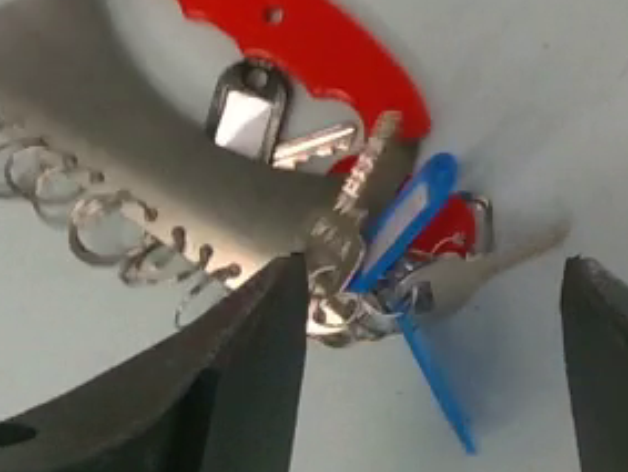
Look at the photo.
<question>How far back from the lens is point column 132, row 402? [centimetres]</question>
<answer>9.0</answer>
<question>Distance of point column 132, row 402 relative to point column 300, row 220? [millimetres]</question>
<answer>179</answer>
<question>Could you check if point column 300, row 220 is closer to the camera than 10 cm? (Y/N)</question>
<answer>N</answer>
